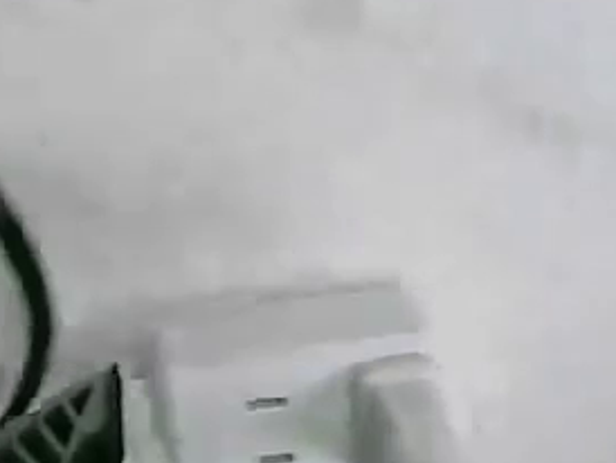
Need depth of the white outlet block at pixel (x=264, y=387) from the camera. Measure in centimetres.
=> 18.3
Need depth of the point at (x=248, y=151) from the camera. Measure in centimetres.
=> 16.3
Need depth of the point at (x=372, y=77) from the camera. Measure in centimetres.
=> 15.8
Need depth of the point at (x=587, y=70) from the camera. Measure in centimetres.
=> 16.4
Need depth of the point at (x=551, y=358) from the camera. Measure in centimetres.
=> 19.3
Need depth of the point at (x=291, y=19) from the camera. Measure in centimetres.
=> 15.1
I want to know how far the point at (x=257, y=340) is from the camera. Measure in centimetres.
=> 18.0
